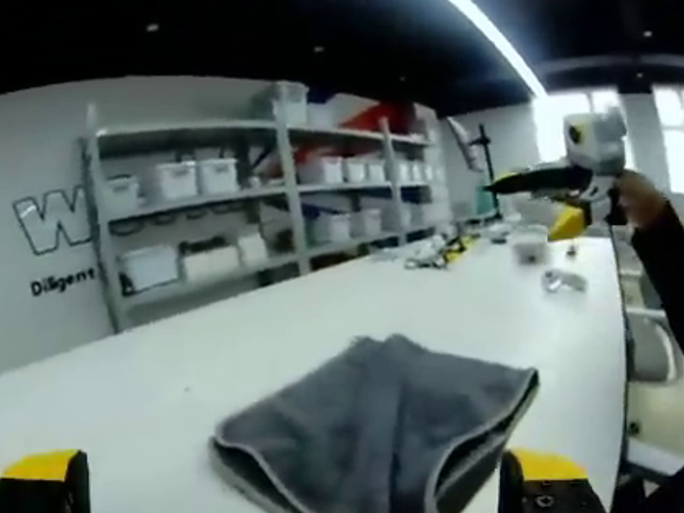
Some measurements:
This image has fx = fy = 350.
Point (526, 206) from point (171, 81), distance?
(a) 0.9 metres
(b) 1.8 metres
(c) 6.5 metres
(d) 3.4 metres
d
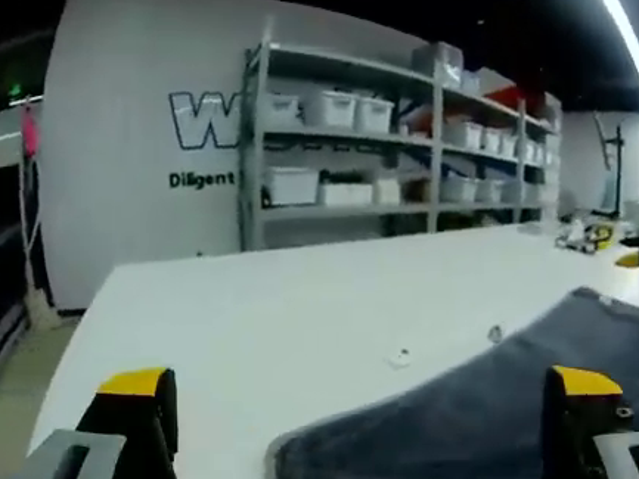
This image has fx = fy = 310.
Point (228, 106) from point (96, 143), distance?
(a) 0.8 metres
(b) 0.6 metres
(c) 1.1 metres
(d) 0.4 metres
c
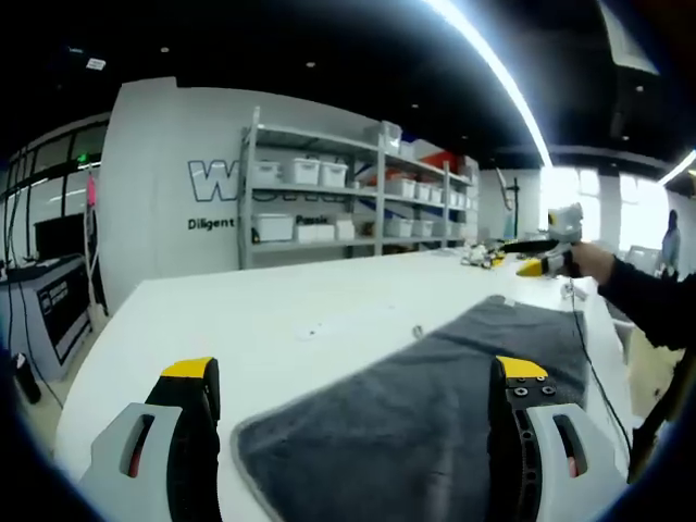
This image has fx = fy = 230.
Point (424, 157) from point (328, 214), distance?
(a) 2.6 metres
(b) 0.4 metres
(c) 0.7 metres
(d) 1.4 metres
a
